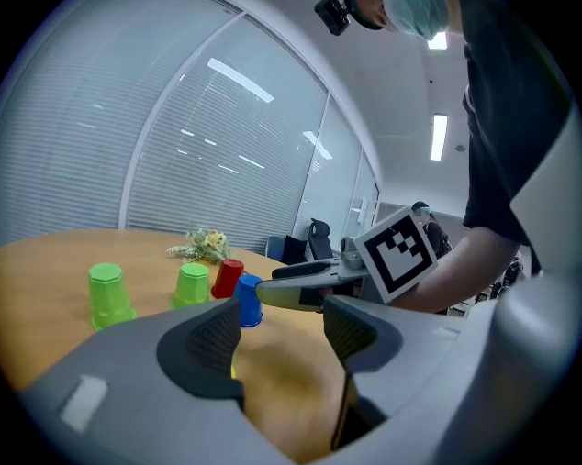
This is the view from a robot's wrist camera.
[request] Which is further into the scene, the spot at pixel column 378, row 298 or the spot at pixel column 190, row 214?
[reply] the spot at pixel column 190, row 214
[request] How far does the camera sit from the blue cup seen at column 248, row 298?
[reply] approx. 212 mm
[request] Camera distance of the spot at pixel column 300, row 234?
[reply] approx. 1241 mm
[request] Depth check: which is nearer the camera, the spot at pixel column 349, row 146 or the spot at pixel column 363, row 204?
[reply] the spot at pixel column 349, row 146
